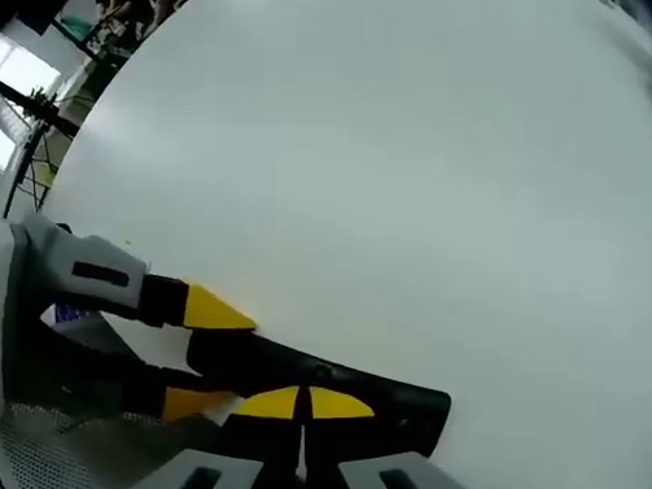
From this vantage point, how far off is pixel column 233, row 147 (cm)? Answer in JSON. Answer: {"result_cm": 20.6}
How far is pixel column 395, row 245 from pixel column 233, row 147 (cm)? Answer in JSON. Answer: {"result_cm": 15.1}
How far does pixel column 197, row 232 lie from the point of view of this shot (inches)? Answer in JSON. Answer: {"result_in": 7.5}
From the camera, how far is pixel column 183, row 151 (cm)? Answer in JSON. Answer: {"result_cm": 22.6}
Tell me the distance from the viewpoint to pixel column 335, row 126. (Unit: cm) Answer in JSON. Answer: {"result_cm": 18.3}
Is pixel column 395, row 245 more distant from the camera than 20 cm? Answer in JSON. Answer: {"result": false}
